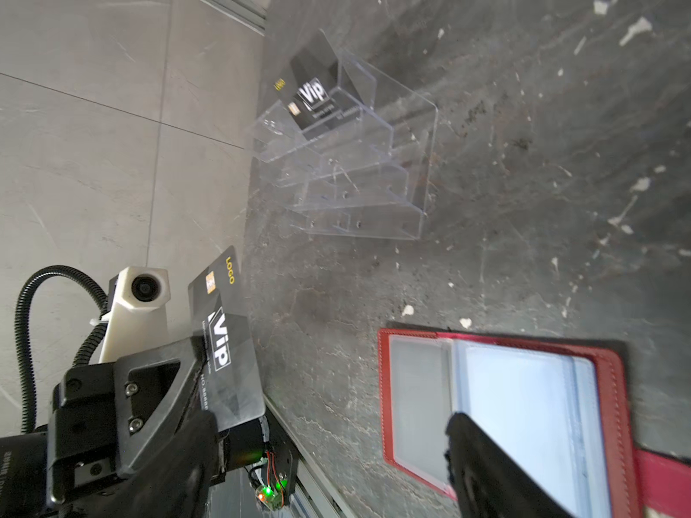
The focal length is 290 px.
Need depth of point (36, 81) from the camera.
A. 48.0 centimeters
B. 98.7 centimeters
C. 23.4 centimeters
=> A
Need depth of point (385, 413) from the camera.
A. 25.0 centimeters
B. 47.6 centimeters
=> A
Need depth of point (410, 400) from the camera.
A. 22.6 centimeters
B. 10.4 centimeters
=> A
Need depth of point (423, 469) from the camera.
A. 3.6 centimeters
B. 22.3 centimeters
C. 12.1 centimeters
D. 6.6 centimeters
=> B
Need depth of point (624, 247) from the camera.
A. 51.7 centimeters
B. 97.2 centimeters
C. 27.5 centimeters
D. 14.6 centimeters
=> D
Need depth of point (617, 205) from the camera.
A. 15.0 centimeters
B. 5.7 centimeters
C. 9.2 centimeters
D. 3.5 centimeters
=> A
